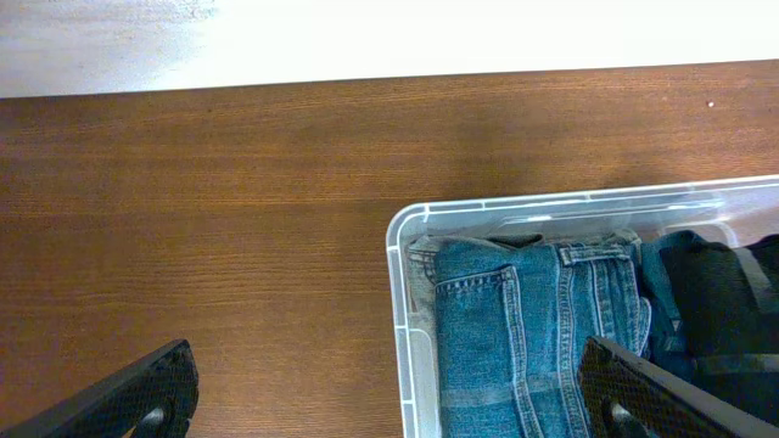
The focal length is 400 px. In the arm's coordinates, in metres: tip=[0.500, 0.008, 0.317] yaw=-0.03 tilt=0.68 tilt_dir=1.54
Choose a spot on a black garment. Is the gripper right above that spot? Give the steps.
Black garment: at (723, 279)
Going straight down, the gripper lands at: (391, 322)
Error right in the picture ≈ 0.252 m
Error up in the picture ≈ 0.036 m
Picture right, in the arm's axes = (cos(yaw), sin(yaw)) = (cos(-0.03), sin(-0.03)) = (1.000, -0.030)
Picture up, in the arm's axes = (-sin(yaw), cos(yaw)) = (0.030, 1.000)
Move = error right × picture right + error up × picture up = 0.252 × (1.000, -0.030) + 0.036 × (0.030, 1.000) = (0.253, 0.028) m
Goal = tip + move = (0.500, 0.008) + (0.253, 0.028) = (0.753, 0.036) m
Length of the move = √(0.253² + 0.028²) = 0.255 m
Lined up (within 0.02 m)? 0.255 ≥ 0.02, so no
